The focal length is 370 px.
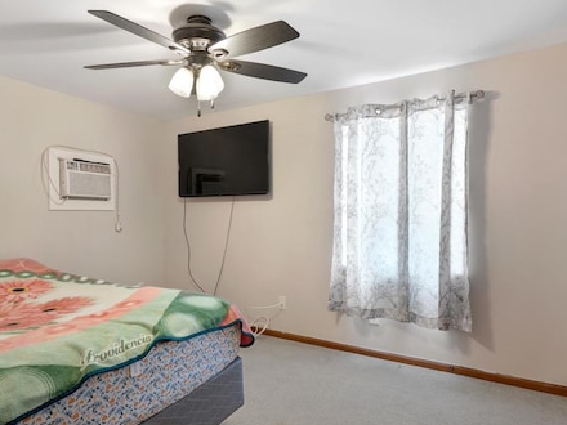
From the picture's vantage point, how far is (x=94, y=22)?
1928 millimetres

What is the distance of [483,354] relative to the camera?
2645 millimetres

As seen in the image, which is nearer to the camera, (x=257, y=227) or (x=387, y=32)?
(x=387, y=32)

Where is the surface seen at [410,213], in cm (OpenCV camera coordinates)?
(90, 1, 277)

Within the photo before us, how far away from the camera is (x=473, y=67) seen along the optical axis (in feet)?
8.84

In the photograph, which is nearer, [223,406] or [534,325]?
[223,406]

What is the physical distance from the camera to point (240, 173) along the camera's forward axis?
346cm

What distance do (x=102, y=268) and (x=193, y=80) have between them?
216 cm

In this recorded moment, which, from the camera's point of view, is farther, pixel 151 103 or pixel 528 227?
pixel 151 103

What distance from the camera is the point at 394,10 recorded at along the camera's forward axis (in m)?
2.01

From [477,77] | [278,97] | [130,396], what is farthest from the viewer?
[278,97]

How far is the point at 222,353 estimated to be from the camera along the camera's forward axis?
5.65 feet

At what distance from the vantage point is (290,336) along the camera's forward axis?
3.34 meters

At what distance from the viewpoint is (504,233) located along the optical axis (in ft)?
8.49

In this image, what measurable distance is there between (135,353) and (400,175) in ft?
7.17

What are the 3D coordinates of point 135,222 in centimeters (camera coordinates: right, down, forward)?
(-154, 10, 365)

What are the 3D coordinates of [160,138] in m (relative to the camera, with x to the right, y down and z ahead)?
(-1.38, -0.82, 3.96)

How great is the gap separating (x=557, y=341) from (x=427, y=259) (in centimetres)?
87

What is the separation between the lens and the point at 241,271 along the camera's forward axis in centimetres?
358

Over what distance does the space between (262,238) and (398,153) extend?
141 centimetres

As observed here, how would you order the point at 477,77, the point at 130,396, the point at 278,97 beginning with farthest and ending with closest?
the point at 278,97 → the point at 477,77 → the point at 130,396

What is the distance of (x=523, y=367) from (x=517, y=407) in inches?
14.0

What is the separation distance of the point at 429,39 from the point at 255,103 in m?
1.60
